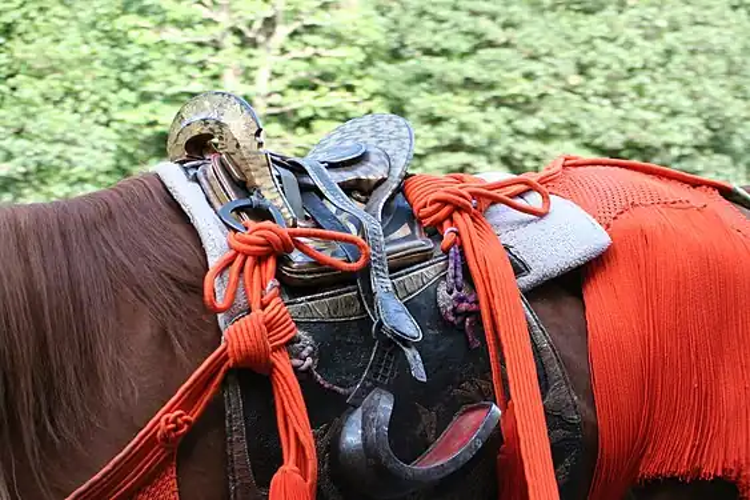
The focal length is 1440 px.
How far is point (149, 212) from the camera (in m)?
2.358
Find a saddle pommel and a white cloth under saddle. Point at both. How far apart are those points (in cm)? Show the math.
Saddle pommel: pixel (228, 142), depth ≈ 241.6 cm
White cloth under saddle: pixel (513, 231), depth ≈ 257.1 cm
Difference in the image plane ≈ 51.4 cm
Depth difference = 257.1 - 241.6 = 15.5 cm
Total distance = √(difference in the image plane² + depth difference²) = √(51.4² + 15.5²) = 53.7 cm
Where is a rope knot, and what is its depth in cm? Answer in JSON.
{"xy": [261, 240], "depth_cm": 227.5}
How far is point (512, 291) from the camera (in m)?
2.428
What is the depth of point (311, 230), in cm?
231.9
